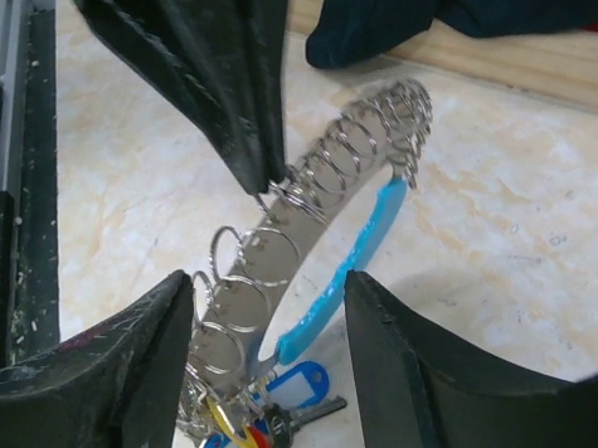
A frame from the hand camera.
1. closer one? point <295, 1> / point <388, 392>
The nearer one is point <388, 392>.
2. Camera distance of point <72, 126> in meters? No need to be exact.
It's roughly 0.42 m from the lens.
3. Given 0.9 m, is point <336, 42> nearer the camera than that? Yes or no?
Yes
